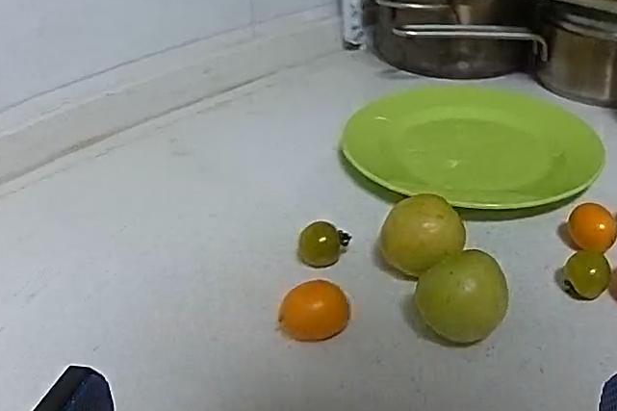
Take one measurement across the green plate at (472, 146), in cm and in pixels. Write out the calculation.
Real span: about 22.1 cm
Edge pixels: (344, 127), (602, 167)
Span in the image = sqrt((602 - 344)^2 + (167 - 127)^2) = 261 px
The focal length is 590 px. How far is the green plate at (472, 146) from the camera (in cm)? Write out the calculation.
Distance = focal length * real span / span in the image = 590 * 22.1 / 261 = 50.0 cm
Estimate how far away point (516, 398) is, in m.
0.284
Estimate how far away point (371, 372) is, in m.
0.305
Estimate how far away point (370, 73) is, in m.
0.691
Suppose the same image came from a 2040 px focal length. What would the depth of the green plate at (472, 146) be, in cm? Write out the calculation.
Distance = focal length * real span / span in the image = 2040 * 22.1 / 261 = 172.7 cm
